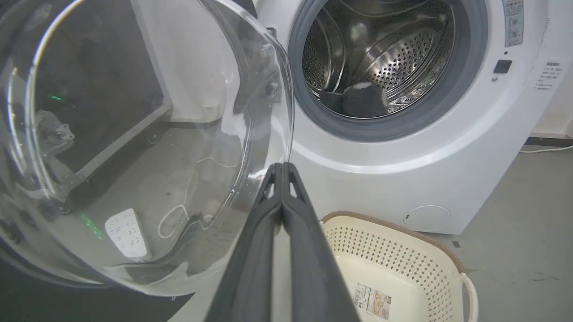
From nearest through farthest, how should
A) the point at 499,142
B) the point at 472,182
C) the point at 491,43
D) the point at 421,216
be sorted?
1. the point at 491,43
2. the point at 499,142
3. the point at 472,182
4. the point at 421,216

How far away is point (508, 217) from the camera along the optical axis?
2.170 ft

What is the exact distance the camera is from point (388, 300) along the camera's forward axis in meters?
0.505

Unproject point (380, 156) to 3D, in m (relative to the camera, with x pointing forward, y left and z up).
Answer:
(0.507, -0.222, -0.002)

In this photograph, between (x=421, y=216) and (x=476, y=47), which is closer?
(x=476, y=47)

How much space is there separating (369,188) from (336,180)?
0.275 ft

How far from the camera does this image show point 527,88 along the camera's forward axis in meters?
0.349

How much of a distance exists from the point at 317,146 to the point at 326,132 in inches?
1.73

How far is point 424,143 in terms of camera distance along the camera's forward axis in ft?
1.538

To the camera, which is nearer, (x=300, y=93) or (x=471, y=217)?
(x=300, y=93)

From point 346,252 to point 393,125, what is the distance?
1.177 feet

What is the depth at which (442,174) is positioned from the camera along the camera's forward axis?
1.592 feet

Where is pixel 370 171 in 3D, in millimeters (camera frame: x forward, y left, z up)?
(524, -206, -37)

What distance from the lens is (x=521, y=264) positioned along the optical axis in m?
0.543

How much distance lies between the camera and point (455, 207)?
0.539 metres

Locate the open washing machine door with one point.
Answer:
(134,156)

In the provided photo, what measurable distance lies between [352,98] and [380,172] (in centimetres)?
20.5

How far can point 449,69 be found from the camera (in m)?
0.396
